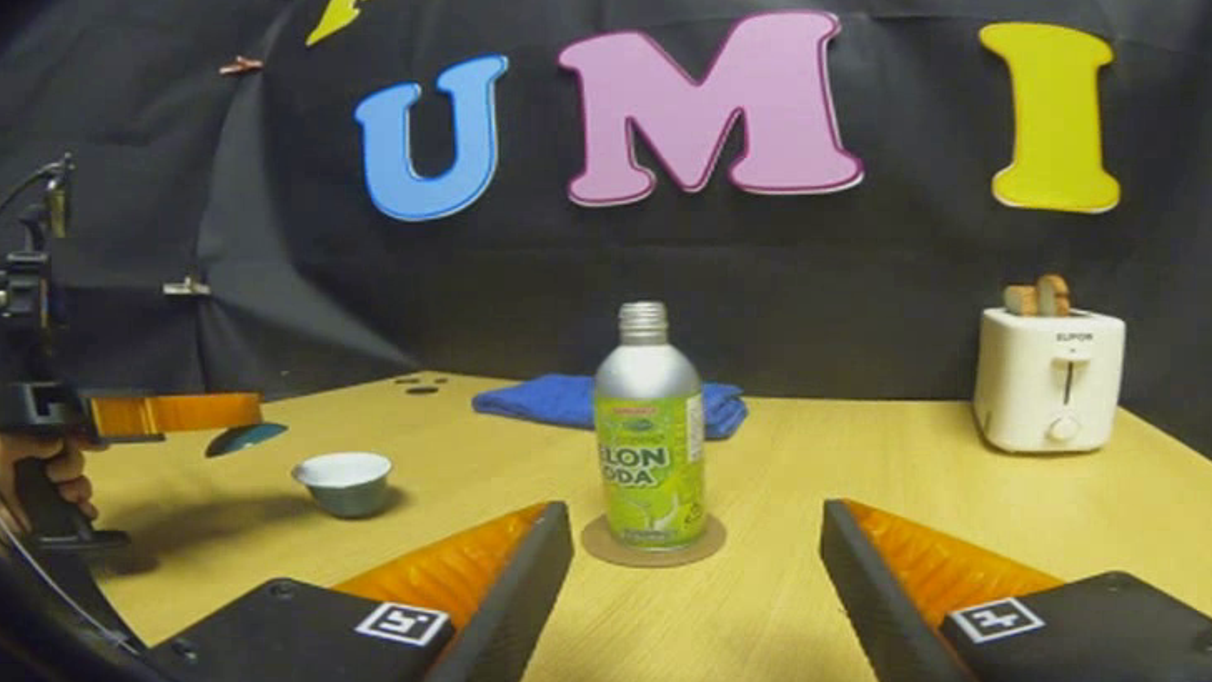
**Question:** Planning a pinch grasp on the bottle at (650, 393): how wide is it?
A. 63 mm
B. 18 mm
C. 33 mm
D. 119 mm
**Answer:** A

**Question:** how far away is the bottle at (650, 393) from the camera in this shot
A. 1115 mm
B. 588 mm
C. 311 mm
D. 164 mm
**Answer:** C

